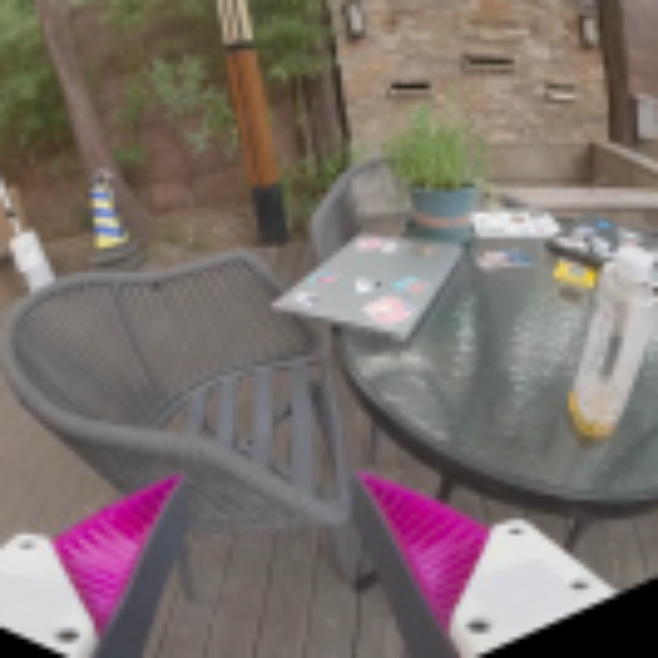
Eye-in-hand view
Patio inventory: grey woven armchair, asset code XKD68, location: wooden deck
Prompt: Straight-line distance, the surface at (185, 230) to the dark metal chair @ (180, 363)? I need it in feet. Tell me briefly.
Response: The distance separating the surface at (185, 230) and the dark metal chair @ (180, 363) is roughly 8.7 ft.

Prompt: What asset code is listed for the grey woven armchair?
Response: XKD68

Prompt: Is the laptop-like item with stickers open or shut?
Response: It looks shut, lying flat with its stickered side facing up.

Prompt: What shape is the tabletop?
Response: The tabletop is round.

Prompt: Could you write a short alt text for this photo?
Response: A gripper with magenta-lined fingers faces a grey woven chair and a glass-topped table on an outdoor wooden deck.

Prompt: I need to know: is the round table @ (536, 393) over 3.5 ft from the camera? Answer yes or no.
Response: No

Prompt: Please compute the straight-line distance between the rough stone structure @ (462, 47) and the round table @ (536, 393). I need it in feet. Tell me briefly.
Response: The Euclidean distance from the rough stone structure @ (462, 47) to the round table @ (536, 393) measures 11.3 ft.

